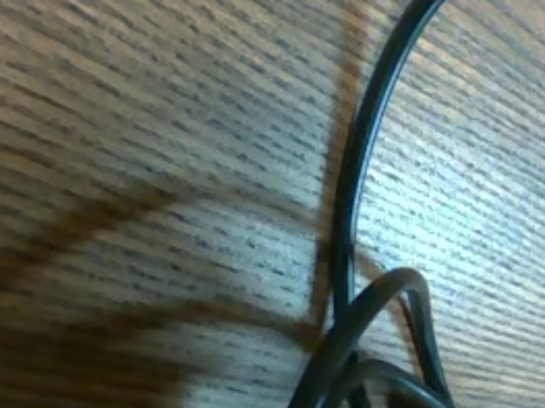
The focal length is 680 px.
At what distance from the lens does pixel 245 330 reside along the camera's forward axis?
101 mm

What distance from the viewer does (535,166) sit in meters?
0.13

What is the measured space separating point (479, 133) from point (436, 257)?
23 millimetres

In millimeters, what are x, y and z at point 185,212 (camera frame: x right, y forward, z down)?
(-11, 89, 1)

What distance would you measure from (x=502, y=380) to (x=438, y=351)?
2.9cm

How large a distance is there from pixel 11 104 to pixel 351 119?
0.05 meters

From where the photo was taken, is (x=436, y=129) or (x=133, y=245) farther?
(x=436, y=129)

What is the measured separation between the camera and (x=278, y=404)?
0.362ft

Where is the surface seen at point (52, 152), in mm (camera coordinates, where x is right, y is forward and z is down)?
(-25, 77, -6)

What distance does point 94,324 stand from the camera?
0.284 feet

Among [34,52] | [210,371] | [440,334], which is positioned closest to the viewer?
[34,52]

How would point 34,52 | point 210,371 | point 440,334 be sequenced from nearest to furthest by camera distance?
point 34,52 → point 210,371 → point 440,334

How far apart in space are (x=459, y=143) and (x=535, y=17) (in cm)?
2.5

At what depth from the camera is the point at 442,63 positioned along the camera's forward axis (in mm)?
105

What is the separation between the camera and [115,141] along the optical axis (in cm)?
8.0

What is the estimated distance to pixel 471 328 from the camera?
13.3 centimetres

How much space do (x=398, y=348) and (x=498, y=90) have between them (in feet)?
0.16

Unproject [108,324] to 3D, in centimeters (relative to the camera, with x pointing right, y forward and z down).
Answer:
(-2.1, 8.8, 1.6)

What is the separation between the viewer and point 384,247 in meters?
0.11

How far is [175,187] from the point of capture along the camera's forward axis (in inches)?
3.42

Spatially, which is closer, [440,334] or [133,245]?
[133,245]

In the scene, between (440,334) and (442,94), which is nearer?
(442,94)
